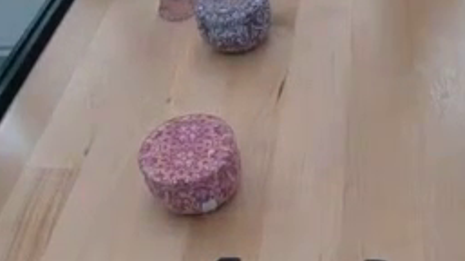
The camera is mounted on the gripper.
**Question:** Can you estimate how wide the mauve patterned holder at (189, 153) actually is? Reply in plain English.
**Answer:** Something like 2.3 inches.

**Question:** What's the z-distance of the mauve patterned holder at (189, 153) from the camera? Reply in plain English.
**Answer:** Approximately 14.2 inches.

